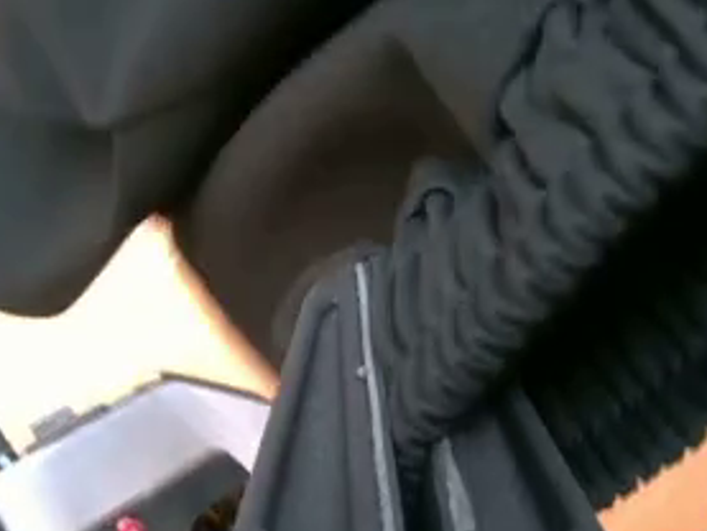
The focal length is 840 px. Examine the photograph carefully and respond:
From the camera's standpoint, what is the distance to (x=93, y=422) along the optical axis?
2.810ft

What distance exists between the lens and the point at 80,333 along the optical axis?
1098 millimetres

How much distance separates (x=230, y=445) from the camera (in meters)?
0.928

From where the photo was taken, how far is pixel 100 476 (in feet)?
2.788

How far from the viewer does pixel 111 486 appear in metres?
0.853

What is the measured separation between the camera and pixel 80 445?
84.4 centimetres

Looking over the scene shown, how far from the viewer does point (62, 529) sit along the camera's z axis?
823 mm
